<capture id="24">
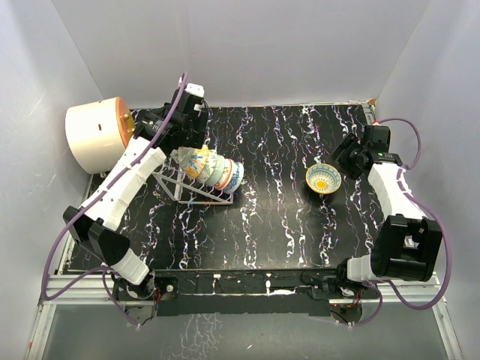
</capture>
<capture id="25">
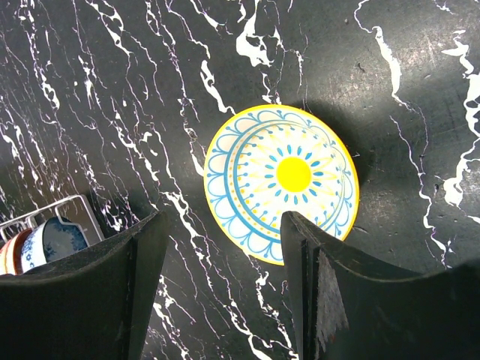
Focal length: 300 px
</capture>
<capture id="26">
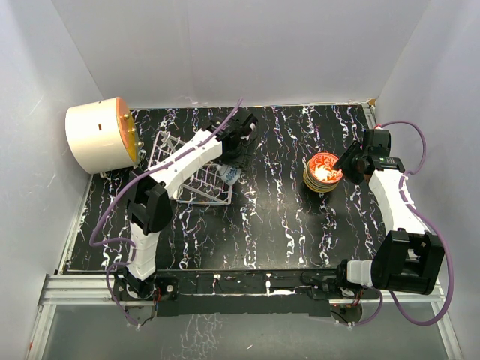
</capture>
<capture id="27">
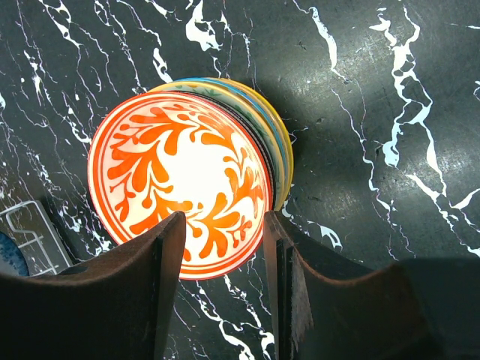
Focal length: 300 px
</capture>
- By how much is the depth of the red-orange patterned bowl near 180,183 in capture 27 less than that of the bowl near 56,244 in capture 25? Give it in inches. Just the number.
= 7.6
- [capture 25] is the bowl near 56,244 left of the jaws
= Yes.
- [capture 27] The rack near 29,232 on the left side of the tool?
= Yes.
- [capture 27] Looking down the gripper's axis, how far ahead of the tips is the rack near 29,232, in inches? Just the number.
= 5.1
